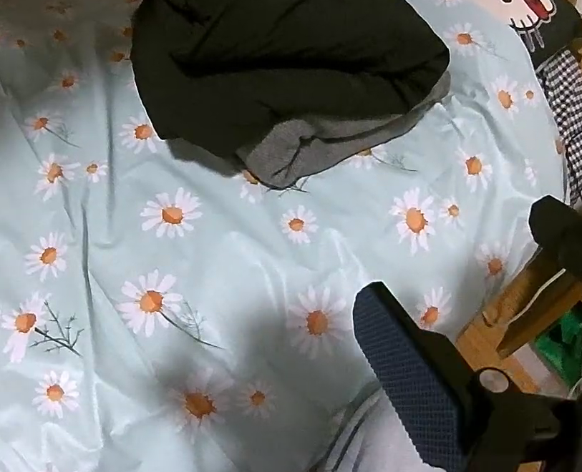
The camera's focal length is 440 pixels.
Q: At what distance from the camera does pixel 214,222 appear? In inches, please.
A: Looks like 15.6 in.
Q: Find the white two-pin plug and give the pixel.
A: I can't find the white two-pin plug in this picture.
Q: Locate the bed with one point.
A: 111,223
